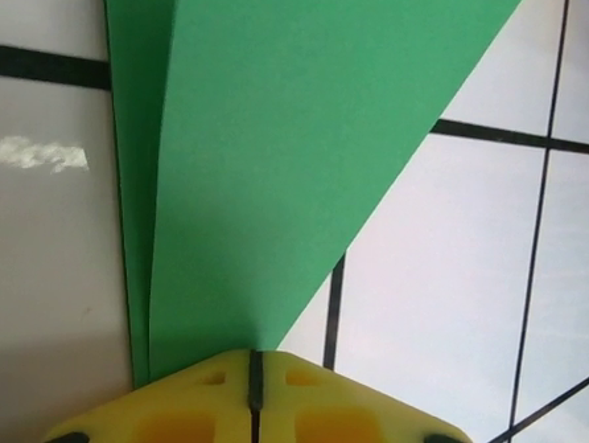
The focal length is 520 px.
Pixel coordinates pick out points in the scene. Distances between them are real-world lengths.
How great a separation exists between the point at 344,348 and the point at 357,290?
0.01 m

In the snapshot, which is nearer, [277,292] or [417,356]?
[277,292]

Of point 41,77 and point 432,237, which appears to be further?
point 432,237

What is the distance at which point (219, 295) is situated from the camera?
0.09 metres

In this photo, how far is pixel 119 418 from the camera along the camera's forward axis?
0.07m

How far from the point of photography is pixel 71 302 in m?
0.07

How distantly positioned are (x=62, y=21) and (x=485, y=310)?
142mm

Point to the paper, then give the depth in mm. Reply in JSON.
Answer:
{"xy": [291, 131], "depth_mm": 94}

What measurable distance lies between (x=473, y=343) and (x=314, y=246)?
0.270 ft

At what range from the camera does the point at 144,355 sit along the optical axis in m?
0.08

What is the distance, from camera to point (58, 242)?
0.07 meters

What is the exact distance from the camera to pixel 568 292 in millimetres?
211

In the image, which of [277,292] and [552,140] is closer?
[277,292]

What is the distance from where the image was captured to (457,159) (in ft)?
0.45

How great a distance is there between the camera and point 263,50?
3.43 inches

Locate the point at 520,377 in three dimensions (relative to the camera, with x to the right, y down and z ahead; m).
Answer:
(0.078, 0.054, 0.191)

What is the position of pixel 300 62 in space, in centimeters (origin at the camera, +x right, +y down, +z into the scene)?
(0.1, -2.8, 9.3)

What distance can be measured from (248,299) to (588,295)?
188 millimetres
